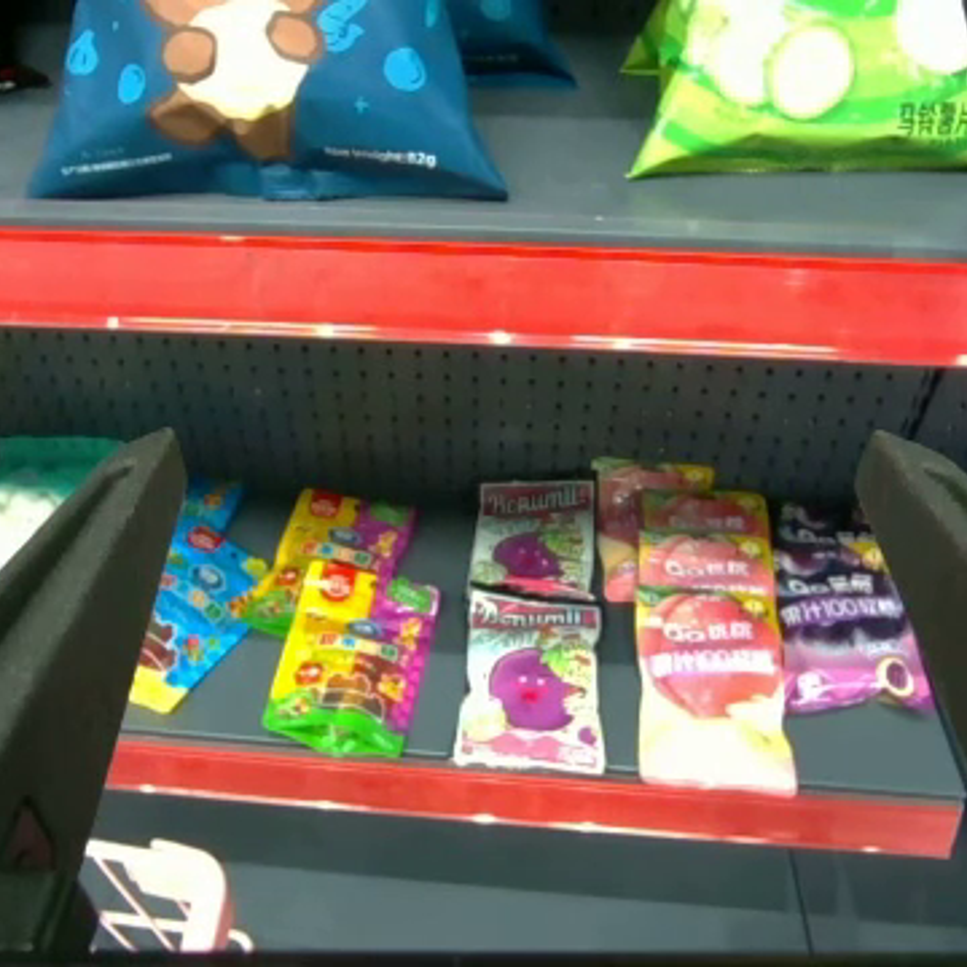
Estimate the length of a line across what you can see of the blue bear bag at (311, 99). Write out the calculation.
True size ≈ 17.2 cm
Edges: (63, 99), (466, 99)
Size in pixels = 466 - 63 = 403 px
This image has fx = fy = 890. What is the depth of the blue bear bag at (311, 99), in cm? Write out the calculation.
Distance = focal length * true size / size in pixels = 890 * 17.2 / 403 = 38.0 cm
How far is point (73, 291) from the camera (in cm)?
39.1
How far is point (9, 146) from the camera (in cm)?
45.4
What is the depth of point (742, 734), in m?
0.656
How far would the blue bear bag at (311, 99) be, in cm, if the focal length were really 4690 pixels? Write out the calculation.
Distance = focal length * true size / size in pixels = 4690 * 17.2 / 403 = 200.2 cm
